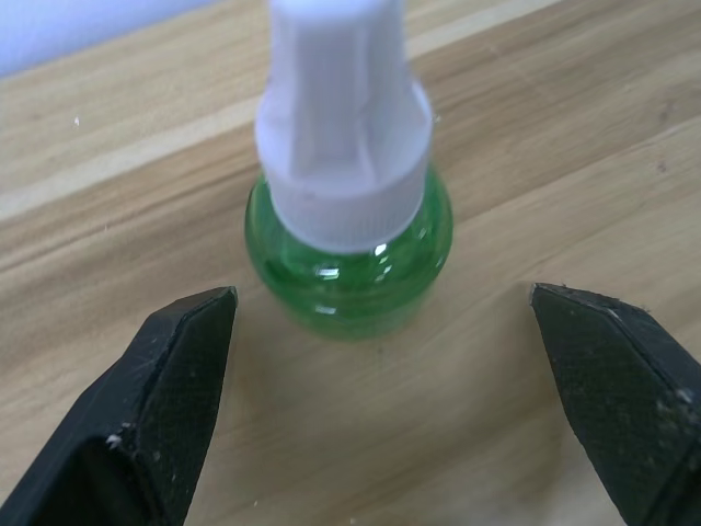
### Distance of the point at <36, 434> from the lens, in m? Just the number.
0.102

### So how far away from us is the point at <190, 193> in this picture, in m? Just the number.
0.130

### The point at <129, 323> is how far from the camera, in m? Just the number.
0.113

